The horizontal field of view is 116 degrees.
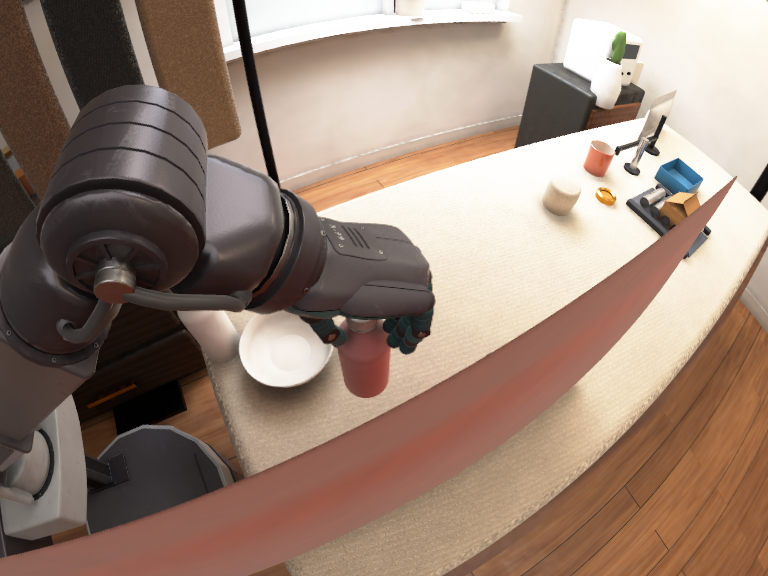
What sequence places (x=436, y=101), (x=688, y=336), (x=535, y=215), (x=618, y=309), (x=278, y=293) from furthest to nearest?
(x=436, y=101)
(x=535, y=215)
(x=688, y=336)
(x=618, y=309)
(x=278, y=293)

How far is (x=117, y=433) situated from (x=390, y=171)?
6.816ft

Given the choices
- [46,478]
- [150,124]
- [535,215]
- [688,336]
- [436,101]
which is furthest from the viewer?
[436,101]

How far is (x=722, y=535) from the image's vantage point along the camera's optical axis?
928 mm

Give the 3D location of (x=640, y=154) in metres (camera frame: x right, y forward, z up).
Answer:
(0.895, 1.050, 0.466)

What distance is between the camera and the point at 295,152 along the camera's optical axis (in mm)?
2016

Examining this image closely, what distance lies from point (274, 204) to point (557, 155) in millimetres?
1242

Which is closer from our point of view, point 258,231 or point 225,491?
point 225,491

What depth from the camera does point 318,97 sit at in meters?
1.826

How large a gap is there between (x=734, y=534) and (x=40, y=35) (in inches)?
145.62

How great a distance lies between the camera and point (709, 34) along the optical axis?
1.216 m

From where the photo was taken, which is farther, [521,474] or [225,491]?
[521,474]

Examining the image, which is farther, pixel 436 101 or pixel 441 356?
pixel 436 101

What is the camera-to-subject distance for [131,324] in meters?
1.060

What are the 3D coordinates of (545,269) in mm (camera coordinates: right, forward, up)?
(381, 835, 44)

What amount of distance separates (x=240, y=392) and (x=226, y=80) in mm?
702

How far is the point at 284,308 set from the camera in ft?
0.617

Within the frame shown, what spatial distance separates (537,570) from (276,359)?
1.187m

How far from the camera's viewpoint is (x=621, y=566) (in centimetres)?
95.8

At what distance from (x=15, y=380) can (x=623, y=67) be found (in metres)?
2.363

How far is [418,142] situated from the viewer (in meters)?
2.399

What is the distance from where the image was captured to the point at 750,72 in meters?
1.109

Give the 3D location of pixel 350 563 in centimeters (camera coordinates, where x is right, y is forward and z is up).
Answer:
(-5.2, 48.0, -43.0)
